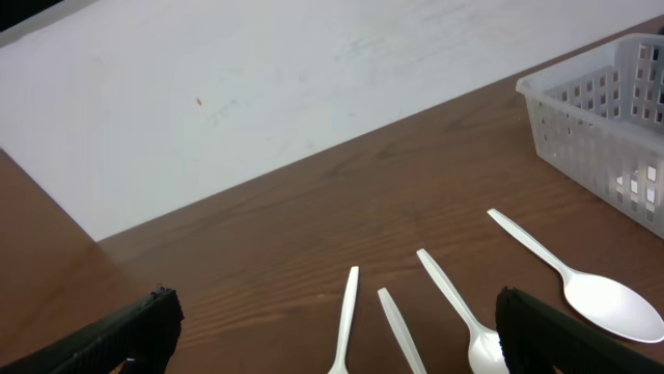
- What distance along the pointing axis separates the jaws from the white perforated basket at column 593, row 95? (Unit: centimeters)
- Around 28.9 cm forward.
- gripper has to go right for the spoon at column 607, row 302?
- yes
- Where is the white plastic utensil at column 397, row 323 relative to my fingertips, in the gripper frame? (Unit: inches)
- It's 2.1 in to the right, 5.8 in down and 5.0 in forward in the gripper's frame.
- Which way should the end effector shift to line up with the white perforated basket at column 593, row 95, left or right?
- Right, as far as I can tell.
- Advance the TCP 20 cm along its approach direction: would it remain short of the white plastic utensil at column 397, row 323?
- no
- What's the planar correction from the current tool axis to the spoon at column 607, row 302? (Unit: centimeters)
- In the gripper frame, pointing the fingers straight at the spoon at column 607, row 302 calls for a shift of 18.0 cm to the right and 9.2 cm down.
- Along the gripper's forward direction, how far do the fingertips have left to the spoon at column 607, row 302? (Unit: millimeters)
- I'd say 93 mm.
